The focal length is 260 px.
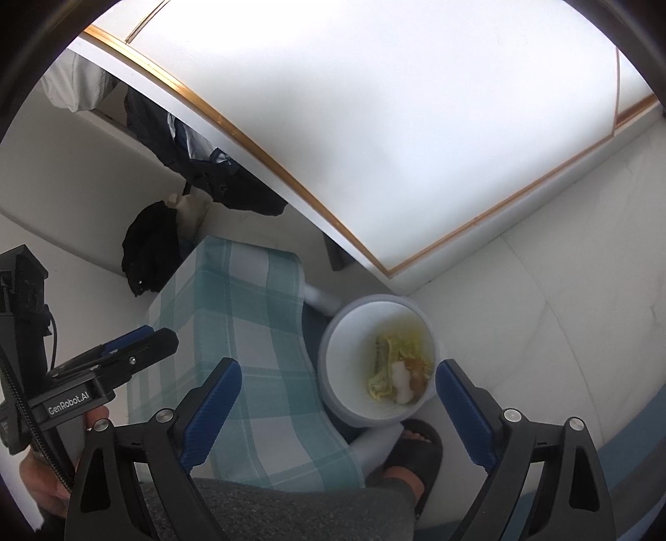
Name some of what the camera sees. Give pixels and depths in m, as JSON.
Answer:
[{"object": "slipper", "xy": [416, 452], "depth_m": 0.413}]

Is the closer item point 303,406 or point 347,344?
point 303,406

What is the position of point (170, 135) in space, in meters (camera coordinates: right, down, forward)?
(-0.280, -0.253, 0.296)

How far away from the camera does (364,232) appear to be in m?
0.386

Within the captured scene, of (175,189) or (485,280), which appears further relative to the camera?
(175,189)

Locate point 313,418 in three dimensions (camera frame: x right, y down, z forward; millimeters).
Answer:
(-41, 199, 358)

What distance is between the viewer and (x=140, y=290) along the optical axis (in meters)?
1.012

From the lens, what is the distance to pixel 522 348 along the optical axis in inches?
16.68

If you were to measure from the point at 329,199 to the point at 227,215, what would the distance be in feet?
4.014

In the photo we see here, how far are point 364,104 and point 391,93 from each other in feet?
0.110

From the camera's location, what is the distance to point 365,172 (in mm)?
294

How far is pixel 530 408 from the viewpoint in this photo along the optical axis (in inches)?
14.55

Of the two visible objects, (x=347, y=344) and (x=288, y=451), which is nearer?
(x=288, y=451)

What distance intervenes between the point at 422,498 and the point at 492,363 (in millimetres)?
316

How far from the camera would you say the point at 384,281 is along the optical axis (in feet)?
1.698

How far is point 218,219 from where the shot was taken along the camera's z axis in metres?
1.372

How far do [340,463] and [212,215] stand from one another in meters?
1.585

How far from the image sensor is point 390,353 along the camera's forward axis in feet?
1.676
